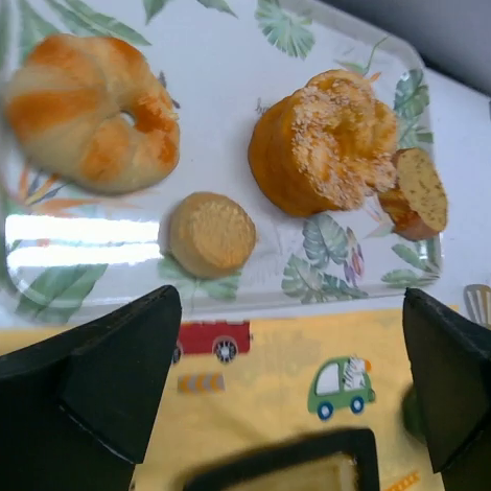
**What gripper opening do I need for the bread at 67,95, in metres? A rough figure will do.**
0.11 metres

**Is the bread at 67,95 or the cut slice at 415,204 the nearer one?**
the bread

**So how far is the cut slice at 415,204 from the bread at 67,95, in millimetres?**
345 millimetres

